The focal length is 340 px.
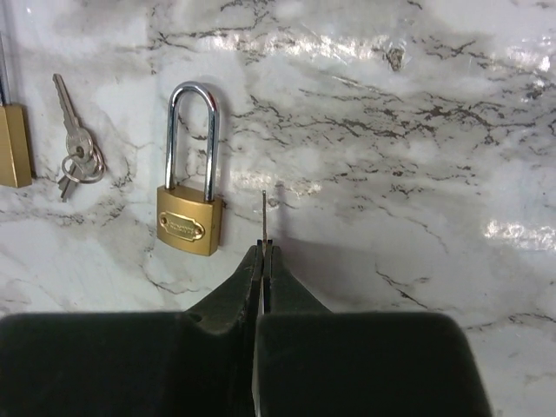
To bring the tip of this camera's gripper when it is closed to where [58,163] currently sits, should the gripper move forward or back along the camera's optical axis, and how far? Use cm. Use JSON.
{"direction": "forward", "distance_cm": 3.9}

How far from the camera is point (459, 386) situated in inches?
1.17

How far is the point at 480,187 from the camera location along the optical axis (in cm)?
11.3

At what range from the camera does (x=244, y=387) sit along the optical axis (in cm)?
6.6

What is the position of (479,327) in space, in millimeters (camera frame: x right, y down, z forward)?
(75, 45, 128)

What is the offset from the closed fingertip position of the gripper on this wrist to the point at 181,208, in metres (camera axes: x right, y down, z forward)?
(-0.037, -0.021, 0.001)

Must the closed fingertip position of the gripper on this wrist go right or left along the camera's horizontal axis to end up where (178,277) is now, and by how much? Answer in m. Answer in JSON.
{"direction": "left", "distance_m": 0.048}

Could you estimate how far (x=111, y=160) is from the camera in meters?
0.172

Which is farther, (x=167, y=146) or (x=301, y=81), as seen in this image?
(x=167, y=146)

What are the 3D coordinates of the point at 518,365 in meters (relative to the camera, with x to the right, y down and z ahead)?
(0.089, 0.058, 0.127)

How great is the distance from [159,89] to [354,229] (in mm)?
103

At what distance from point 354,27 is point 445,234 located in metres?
0.078

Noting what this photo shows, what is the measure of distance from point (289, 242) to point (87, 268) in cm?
13.9

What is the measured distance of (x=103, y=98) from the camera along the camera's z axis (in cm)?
16.1

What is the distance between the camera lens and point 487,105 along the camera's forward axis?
10.5 centimetres

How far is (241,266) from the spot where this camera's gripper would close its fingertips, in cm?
3.2

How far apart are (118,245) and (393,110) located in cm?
15.9

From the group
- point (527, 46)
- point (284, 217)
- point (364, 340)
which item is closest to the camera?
point (364, 340)

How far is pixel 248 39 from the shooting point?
0.415 ft

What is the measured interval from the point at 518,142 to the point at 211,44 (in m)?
0.113

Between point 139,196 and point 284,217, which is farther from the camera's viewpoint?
point 139,196

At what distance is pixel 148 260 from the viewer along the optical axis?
0.608 ft

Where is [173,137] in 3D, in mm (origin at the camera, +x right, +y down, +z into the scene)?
(-48, -32, 152)

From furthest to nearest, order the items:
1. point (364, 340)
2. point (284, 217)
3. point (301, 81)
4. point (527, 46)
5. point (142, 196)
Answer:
point (142, 196) > point (284, 217) > point (301, 81) > point (527, 46) > point (364, 340)

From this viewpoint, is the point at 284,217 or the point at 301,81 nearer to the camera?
the point at 301,81

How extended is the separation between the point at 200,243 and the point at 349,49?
0.099 m

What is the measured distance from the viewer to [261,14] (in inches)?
4.79
